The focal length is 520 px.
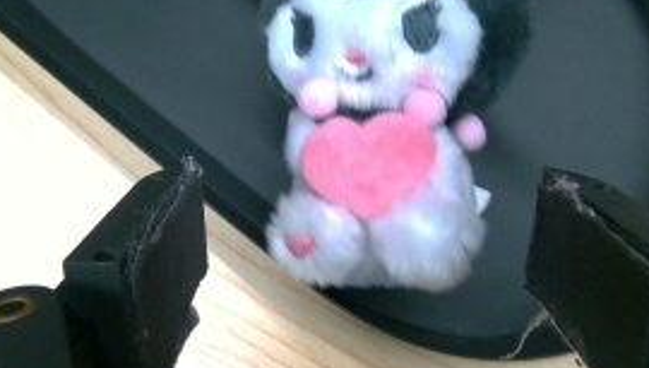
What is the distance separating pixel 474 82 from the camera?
132 mm

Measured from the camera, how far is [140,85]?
0.176 m

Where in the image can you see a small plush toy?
[373,99]

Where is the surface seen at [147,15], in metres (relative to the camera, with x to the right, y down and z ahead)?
(-0.061, -0.058, 0.179)

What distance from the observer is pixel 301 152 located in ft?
0.418

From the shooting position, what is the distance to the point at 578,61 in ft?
0.573

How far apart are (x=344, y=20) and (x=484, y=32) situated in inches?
1.35

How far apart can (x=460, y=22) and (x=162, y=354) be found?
9.8 centimetres

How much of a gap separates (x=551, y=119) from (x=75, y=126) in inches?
6.28

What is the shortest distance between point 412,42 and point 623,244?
0.229 ft

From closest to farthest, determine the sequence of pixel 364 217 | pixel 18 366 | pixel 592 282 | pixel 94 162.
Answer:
pixel 18 366
pixel 592 282
pixel 364 217
pixel 94 162

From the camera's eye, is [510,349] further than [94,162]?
No

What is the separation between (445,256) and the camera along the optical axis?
11.5 centimetres

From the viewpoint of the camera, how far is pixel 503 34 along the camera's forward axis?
0.129 metres

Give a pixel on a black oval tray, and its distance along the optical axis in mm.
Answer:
[54,3], 181 mm

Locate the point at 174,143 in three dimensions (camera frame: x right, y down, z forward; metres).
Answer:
(-0.050, -0.014, 0.174)

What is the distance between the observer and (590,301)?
0.272 ft

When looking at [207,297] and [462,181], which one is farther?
[207,297]

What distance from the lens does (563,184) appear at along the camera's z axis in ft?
0.302
